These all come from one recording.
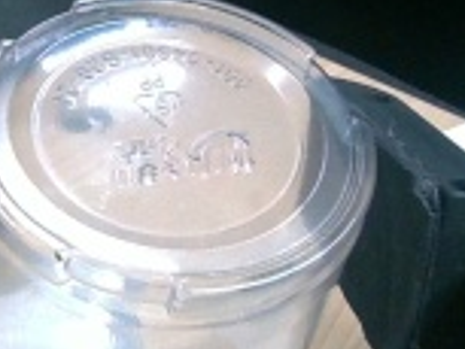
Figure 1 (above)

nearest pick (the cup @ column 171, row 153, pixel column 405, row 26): The cup @ column 171, row 153
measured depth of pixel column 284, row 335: 91 mm
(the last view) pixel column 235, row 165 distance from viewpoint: 90 mm
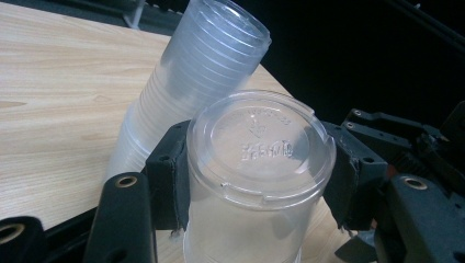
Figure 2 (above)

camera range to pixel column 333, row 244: 323 mm
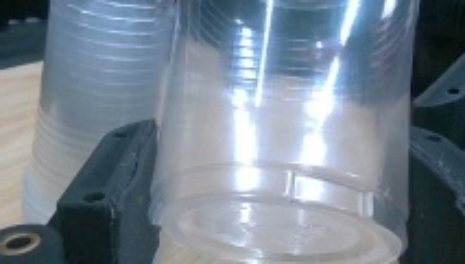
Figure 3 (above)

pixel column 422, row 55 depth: 216 mm
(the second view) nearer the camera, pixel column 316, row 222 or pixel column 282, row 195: Pixel column 282, row 195
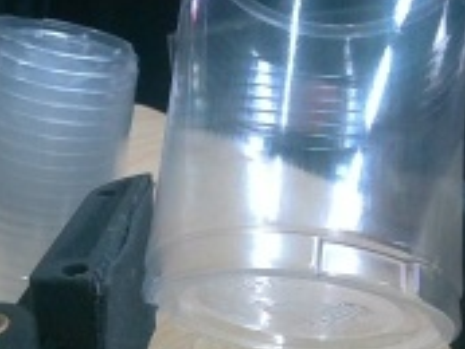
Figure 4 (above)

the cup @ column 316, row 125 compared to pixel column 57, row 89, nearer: The cup @ column 316, row 125
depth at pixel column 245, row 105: 80 mm
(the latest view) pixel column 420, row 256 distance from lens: 76 mm
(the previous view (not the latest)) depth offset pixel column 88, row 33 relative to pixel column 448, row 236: 96 mm
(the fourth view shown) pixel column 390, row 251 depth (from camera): 75 mm
